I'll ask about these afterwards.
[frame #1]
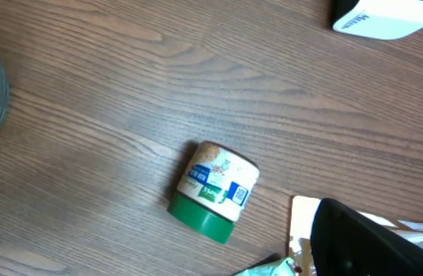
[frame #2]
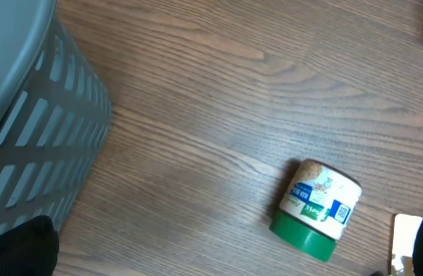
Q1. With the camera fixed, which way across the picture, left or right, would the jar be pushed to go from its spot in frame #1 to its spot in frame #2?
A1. Right

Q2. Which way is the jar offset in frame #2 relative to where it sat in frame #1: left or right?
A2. Right

